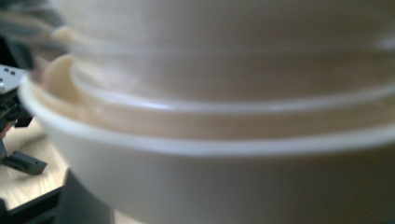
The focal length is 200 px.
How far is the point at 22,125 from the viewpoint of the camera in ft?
1.004

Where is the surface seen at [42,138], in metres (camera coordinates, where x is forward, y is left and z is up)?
(0.339, 0.261, -0.044)

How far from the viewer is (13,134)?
1.138 ft

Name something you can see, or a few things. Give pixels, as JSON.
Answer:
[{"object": "cup", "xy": [233, 186]}]

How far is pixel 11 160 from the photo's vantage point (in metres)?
0.242

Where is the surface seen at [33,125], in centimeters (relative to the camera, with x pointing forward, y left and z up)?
(37.1, 30.3, -2.4)

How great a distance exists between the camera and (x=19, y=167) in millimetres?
246

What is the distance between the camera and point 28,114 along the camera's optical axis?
11.81 inches

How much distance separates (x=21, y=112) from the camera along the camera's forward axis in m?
0.291

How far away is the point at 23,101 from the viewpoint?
0.294 m

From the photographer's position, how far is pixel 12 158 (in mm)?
243
